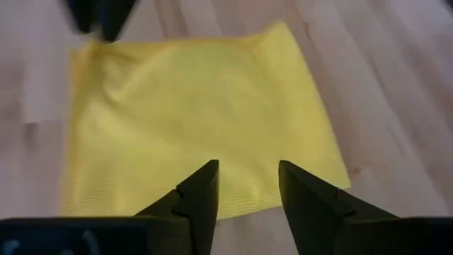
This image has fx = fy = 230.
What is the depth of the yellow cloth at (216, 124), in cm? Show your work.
Physical size ~ 20.7 cm
Edge pixels: (69, 139), (325, 113)
Apparent size = sqrt((325 - 69)**2 + (139 - 113)**2) = 257 px
Distance from the camera = focal length * physical size / apparent size = 230 * 20.7 / 257 = 18.5 cm
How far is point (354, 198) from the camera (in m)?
0.068
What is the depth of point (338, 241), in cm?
5.8
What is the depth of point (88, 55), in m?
0.196
